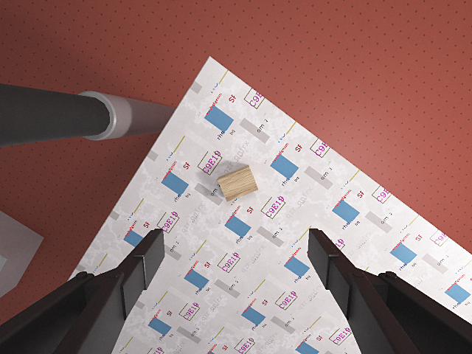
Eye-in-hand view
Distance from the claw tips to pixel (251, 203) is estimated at 33.3 centimetres.
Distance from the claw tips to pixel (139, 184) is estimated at 38.7 centimetres.
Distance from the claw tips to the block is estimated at 29.7 centimetres.
